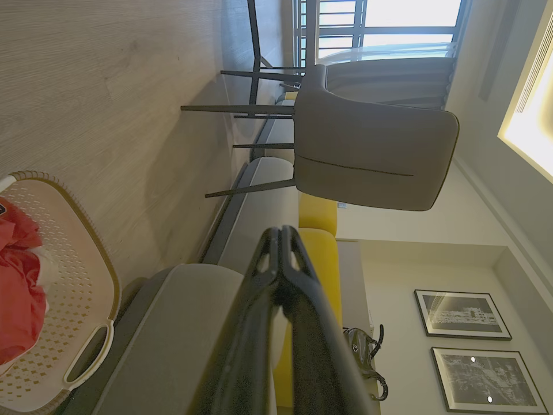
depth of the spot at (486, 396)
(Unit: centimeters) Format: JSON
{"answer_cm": 175.3}
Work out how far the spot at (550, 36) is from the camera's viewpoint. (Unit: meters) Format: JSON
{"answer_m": 2.070}
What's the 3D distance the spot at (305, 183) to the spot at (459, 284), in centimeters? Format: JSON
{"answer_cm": 219.7}
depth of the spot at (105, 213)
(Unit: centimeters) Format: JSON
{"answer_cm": 67.4}
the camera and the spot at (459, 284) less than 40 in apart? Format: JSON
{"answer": false}
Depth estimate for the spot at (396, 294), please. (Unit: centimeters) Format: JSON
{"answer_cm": 246.9}
